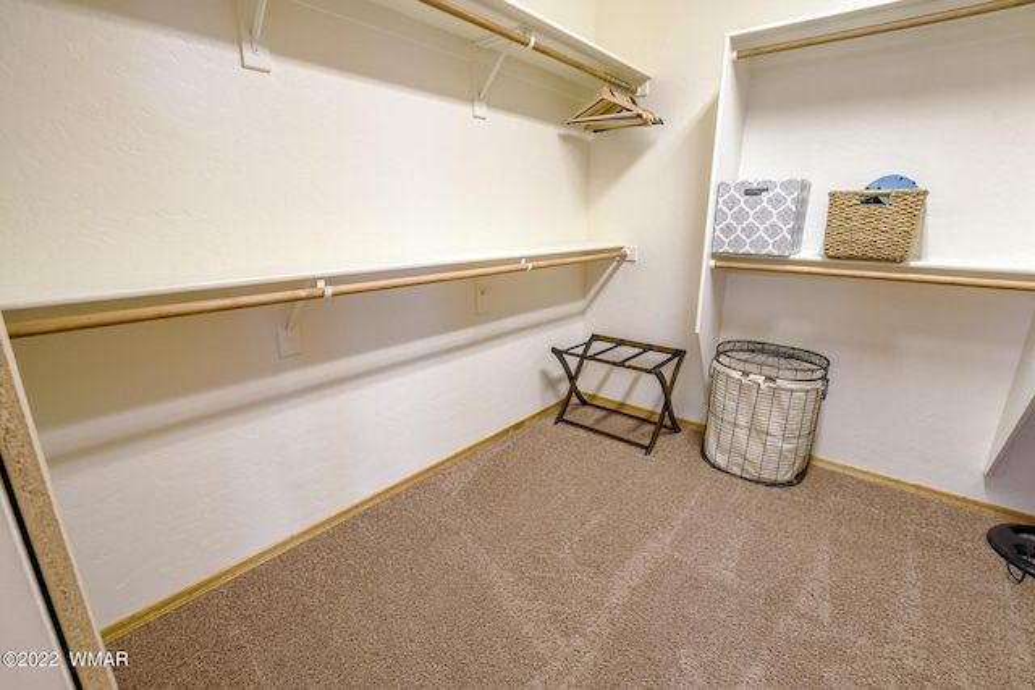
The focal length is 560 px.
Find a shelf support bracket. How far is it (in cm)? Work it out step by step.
Position in the image: (492, 75)
Opposite edges: (474, 115), (523, 33)
Size in pixels = √((523 − 474)² + (115 − 33)²) = 96 px
True size ≈ 35.6 cm
Depth = focal length × true size ÷ size in pixels = 560 × 35.6 ÷ 96 = 207.7 cm
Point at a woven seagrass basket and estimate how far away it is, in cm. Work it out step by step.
Position in the image: (874, 225)
Opposite edges: (823, 236), (920, 214)
Size in pixels = √((920 − 823)² + (236 − 214)²) = 99 px
True size ≈ 32.1 cm
Depth = focal length × true size ÷ size in pixels = 560 × 32.1 ÷ 99 = 181.6 cm
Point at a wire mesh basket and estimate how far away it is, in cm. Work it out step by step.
Position in the image: (764, 411)
Opposite edges: (752, 480), (775, 345)
Size in pixels = √((775 − 752)² + (480 − 345)²) = 137 px
True size ≈ 52.8 cm
Depth = focal length × true size ÷ size in pixels = 560 × 52.8 ÷ 137 = 215.8 cm
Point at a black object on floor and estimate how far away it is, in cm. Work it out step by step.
Position in the image: (623, 361)
Opposite edges: (550, 349), (671, 396)
Size in pixels = √((671 − 550)² + (396 − 349)²) = 130 px
True size ≈ 64.1 cm
Depth = focal length × true size ÷ size in pixels = 560 × 64.1 ÷ 130 = 276.1 cm
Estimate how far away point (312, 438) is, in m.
1.818
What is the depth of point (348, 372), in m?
1.867
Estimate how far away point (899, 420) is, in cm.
212.0
